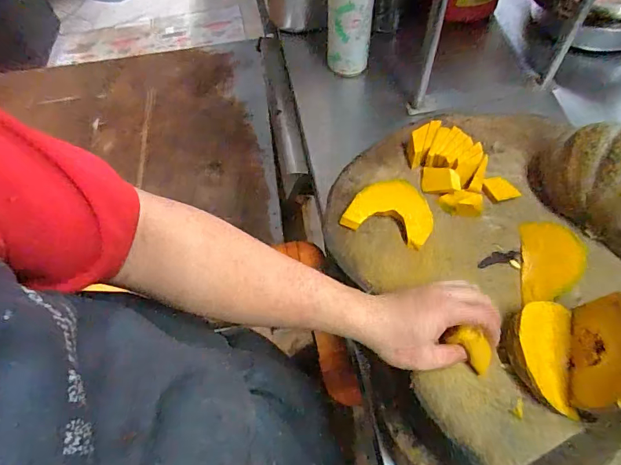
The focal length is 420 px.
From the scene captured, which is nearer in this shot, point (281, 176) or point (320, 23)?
point (281, 176)

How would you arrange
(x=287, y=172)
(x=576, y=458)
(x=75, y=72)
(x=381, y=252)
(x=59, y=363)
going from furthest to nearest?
(x=75, y=72) → (x=287, y=172) → (x=381, y=252) → (x=576, y=458) → (x=59, y=363)

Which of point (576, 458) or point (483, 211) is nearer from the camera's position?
point (576, 458)

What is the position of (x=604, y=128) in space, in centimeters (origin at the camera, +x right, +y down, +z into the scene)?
(33.0, -11.7, 46.3)

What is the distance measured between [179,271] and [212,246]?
34 millimetres

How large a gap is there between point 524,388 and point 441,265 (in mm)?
152

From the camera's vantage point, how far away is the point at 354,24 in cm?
85.8

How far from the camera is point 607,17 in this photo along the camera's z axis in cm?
88.0

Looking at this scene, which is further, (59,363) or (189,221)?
(189,221)

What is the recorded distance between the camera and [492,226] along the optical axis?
20.38 inches

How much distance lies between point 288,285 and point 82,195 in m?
0.180

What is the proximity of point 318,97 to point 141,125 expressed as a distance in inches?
52.55

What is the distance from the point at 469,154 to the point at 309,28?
2.199 ft

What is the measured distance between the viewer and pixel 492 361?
42.4 centimetres

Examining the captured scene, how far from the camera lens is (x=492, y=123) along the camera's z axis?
60.9cm

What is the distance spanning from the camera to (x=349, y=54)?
36.07 inches

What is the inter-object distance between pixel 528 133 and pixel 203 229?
51.9cm

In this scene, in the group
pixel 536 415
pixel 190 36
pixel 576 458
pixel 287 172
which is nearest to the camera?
pixel 576 458

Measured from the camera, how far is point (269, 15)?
3.346ft

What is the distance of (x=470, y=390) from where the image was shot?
0.421 m

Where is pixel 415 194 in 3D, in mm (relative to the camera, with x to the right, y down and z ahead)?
(126, -45, 498)

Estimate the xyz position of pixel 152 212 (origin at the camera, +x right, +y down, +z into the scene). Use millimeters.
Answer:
(-130, -17, 345)

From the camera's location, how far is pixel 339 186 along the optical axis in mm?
565
